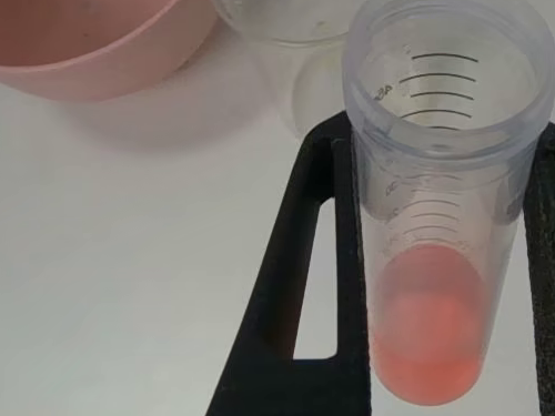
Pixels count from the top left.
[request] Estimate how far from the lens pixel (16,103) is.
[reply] 413 millimeters.
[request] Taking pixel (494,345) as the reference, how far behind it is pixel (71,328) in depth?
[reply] 57 millimeters.
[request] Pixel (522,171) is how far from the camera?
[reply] 110 millimeters.
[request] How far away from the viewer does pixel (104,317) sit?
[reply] 351 millimeters.
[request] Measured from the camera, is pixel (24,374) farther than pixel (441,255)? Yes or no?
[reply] Yes.
